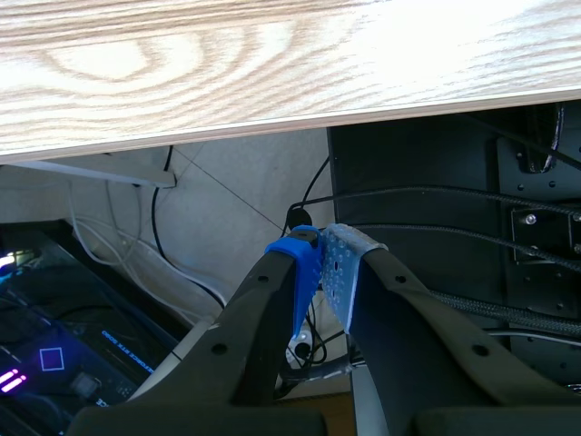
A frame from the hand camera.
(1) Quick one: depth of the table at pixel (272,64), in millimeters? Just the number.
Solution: 125
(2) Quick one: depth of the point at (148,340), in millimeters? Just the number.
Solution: 770
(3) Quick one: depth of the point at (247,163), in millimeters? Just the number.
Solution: 846
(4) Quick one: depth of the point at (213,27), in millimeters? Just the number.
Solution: 124
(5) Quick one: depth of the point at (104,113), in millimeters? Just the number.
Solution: 127
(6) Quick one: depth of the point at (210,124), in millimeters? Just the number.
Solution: 127
